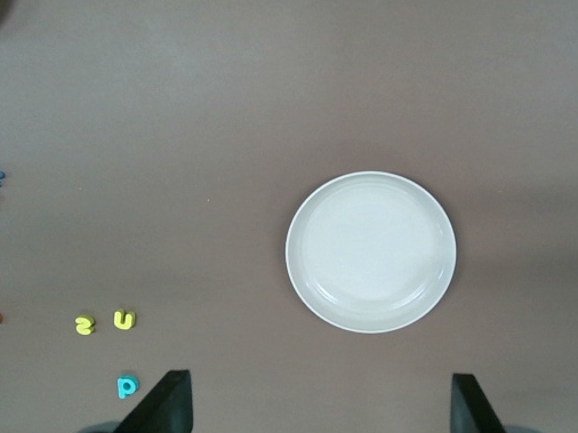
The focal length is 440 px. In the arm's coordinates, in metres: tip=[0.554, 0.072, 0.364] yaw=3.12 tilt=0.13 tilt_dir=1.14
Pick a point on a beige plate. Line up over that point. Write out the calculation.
Beige plate: at (371, 253)
Where the gripper would land: (358, 200)
Gap right in the picture ≈ 0.016 m
Gap up in the picture ≈ -0.065 m
Picture right, in the arm's axes = (cos(yaw), sin(yaw)) = (cos(3.12), sin(3.12)) = (-1.000, 0.022)
Picture up, in the arm's axes = (-sin(yaw), cos(yaw)) = (-0.022, -1.000)
Move = gap right * picture right + gap up * picture up = 0.016 * (-1.000, 0.022) + (-0.065) * (-0.022, -1.000) = (-0.015, 0.065) m
Target = tip + move = (0.554, 0.072) + (-0.015, 0.065) = (0.539, 0.137) m
Length of the move = sqrt((-0.015)^2 + 0.065^2) = 0.067 m
Lined up already (within 0.02 m)? 0.067 >= 0.02, so no
